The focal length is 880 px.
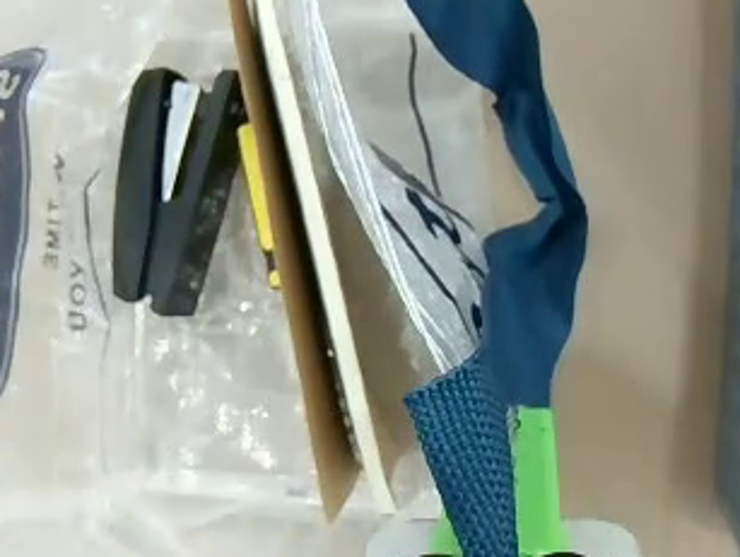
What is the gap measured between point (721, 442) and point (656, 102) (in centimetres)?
15.9

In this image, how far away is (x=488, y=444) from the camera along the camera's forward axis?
10.9 cm

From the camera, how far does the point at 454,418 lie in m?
0.11

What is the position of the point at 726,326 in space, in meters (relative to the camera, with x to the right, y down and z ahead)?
(0.160, 0.023, 0.371)

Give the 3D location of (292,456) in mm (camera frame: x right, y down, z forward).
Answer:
(-34, 77, 374)

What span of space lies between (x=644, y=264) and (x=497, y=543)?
29.8 cm

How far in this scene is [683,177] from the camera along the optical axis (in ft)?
1.25

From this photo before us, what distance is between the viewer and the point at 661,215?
382mm

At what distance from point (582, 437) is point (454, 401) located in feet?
0.96

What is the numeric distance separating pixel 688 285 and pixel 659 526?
0.11 m

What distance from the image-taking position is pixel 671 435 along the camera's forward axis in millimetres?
373

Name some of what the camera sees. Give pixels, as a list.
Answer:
- black stapler [177,189]

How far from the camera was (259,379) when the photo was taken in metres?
0.38

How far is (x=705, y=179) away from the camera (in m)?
0.38

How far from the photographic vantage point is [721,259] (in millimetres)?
375
